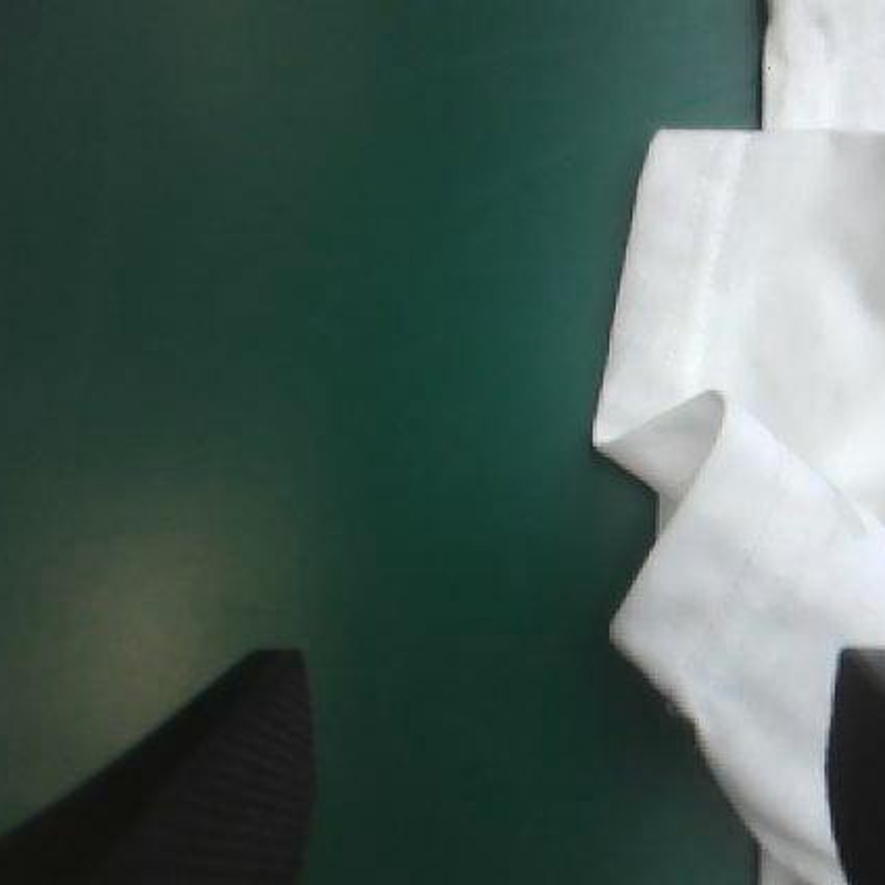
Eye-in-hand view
Q: In the photo, does the folded sleeve hem at (744,543) appear to the left of the hand?
[A] No
[B] Yes
A: A
Q: fingertips to the folded sleeve hem at (744,543), forward component along the approach axis only?
[A] 5 inches
[B] 3 inches
A: B
